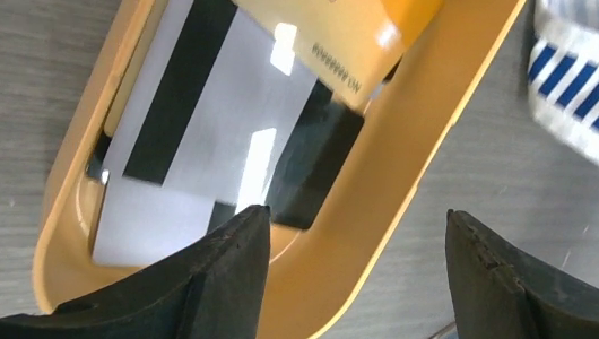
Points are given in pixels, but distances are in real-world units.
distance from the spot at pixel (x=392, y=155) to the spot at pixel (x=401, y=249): 0.077 m
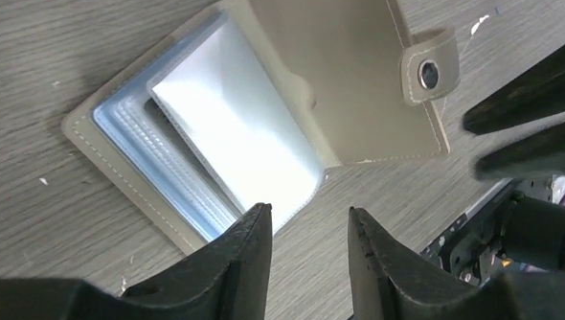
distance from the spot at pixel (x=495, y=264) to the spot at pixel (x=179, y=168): 0.338 m
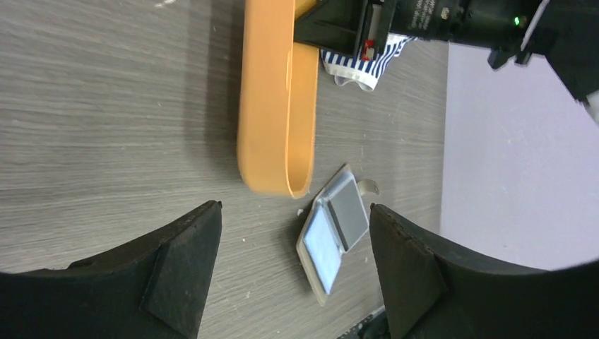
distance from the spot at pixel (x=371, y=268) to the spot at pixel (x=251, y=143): 0.354 m
